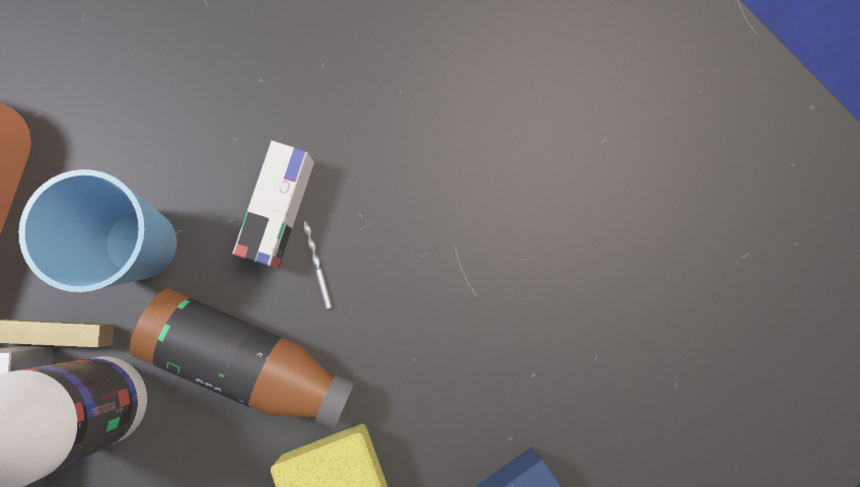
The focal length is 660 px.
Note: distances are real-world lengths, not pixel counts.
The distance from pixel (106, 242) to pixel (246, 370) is 5.4 in.
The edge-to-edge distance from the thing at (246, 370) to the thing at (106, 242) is 0.5 in.
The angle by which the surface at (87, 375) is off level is 90 deg.
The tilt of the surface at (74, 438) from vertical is 0 deg.
